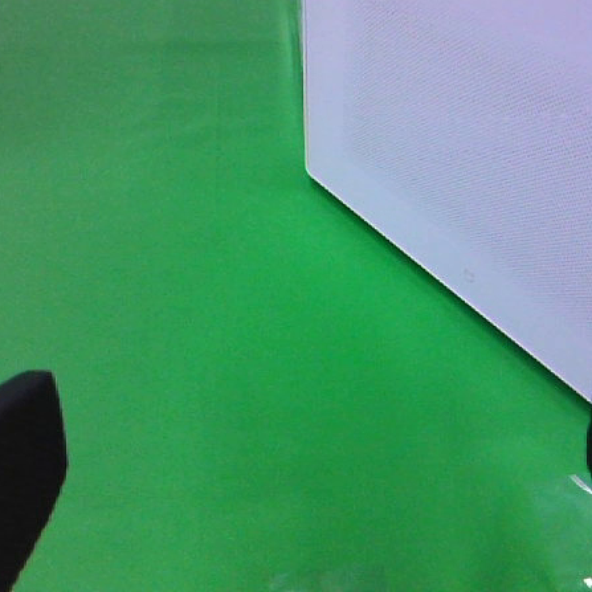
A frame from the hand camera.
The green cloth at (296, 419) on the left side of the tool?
yep

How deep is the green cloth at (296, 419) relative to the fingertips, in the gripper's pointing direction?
24.7 cm

